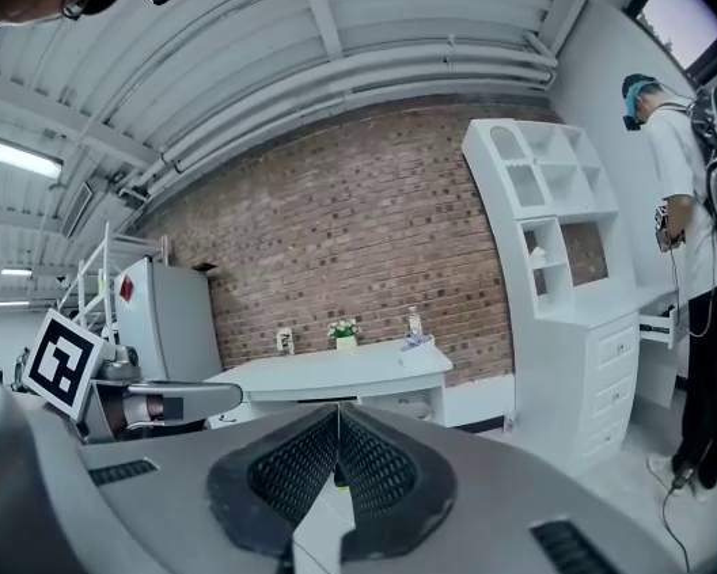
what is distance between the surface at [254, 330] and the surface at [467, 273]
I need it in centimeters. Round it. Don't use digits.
one hundred fifty centimetres
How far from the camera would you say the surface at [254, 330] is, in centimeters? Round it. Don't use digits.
one hundred thirty-seven centimetres
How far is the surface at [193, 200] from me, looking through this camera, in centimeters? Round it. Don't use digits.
one hundred fifty-four centimetres
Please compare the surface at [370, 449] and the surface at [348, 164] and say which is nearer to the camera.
the surface at [370, 449]
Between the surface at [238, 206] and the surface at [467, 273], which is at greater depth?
the surface at [238, 206]
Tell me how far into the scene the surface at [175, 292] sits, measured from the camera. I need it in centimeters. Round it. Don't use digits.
one hundred six centimetres
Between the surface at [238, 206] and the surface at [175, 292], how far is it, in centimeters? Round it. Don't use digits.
eighty-two centimetres
